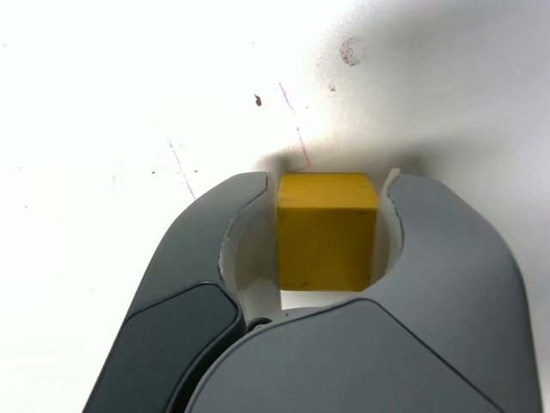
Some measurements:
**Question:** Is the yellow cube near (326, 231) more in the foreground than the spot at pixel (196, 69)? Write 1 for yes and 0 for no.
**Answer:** 1

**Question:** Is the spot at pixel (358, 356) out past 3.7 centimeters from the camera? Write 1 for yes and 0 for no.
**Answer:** 1

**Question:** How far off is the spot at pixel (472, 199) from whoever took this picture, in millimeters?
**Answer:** 148 millimeters.

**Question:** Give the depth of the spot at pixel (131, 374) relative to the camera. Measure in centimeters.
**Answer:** 6 centimeters.

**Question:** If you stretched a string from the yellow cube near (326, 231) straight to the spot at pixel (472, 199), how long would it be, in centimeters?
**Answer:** 8 centimeters.

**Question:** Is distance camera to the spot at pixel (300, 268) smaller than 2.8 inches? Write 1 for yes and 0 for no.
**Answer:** 0

